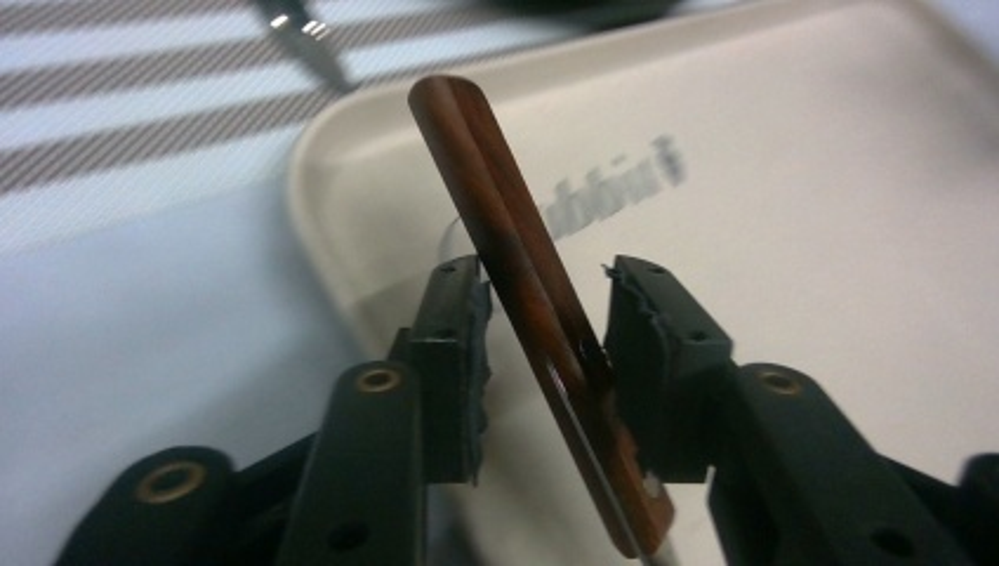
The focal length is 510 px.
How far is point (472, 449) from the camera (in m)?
0.079
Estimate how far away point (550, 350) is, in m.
0.089
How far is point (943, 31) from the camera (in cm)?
29.4
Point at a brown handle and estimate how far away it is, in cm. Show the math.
Position in the image: (519, 262)
Endpoints: (515, 332), (577, 303)
Size in pixels = √((577 − 515)² + (332 − 303)²) = 68 px
True size ≈ 1.2 cm
Distance = focal length × true size ÷ size in pixels = 510 × 1.2 ÷ 68 = 9.0 cm
